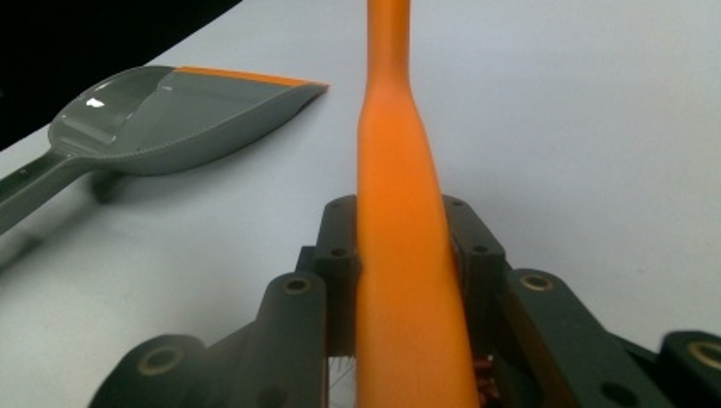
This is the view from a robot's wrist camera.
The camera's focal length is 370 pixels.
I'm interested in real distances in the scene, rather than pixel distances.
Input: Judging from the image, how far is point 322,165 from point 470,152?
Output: 84 millimetres
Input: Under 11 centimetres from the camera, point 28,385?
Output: no
